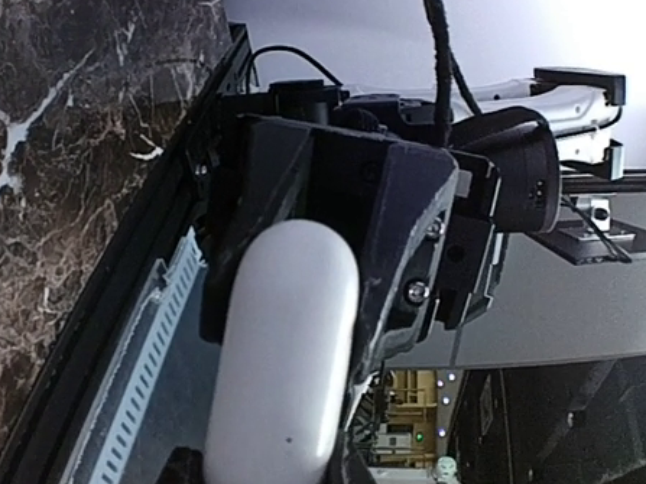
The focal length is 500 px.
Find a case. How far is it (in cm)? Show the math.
Position in the image: (279, 361)
Endpoints: (216, 371), (345, 393)
Apparent span = √((345 - 216)² + (393 - 371)²) = 131 px
Physical span ≈ 2.3 cm
Depth = focal length × physical span / apparent span = 500 × 2.3 / 131 = 8.8 cm
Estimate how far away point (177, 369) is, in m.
0.431
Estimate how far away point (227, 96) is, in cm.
54.1
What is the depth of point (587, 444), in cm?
309.3
